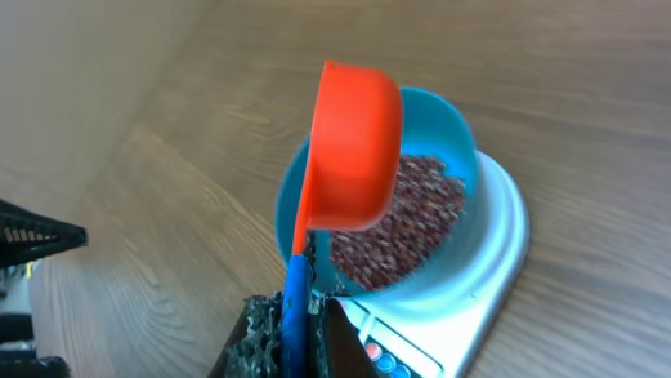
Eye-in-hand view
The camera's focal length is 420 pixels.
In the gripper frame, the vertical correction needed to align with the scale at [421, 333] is 0.170 metres down.
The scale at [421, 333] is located 0.247 metres from the end effector's fingertips.
